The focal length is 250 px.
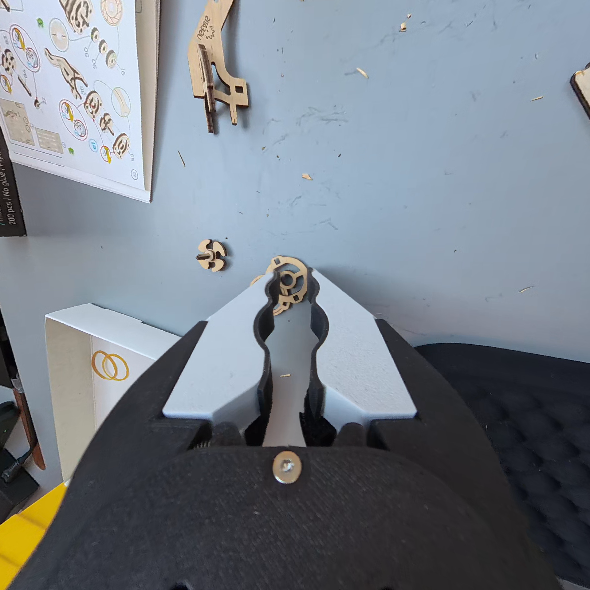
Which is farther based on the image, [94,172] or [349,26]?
[94,172]

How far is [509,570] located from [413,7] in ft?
0.62

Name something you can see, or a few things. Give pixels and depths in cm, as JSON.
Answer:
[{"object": "grey counter", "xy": [414, 191], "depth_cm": 13.1}]

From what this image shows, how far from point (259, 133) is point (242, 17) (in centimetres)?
5.6

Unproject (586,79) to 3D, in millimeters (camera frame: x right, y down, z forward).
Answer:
(119, -88, 101)

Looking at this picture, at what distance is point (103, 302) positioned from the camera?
21.4cm

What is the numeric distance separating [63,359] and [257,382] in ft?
0.77

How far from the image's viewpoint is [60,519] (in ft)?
0.15

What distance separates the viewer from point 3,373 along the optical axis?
287 millimetres

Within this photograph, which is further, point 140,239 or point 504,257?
point 140,239

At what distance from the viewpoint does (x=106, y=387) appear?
0.24 metres

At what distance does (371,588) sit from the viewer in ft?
0.12

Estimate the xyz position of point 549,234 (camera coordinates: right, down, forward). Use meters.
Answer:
(0.122, -0.029, 0.119)

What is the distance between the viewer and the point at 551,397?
118mm

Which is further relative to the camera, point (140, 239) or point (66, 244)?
point (66, 244)

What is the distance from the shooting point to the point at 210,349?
0.08 meters

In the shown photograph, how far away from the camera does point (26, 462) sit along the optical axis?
1.071ft

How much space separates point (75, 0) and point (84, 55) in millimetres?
24
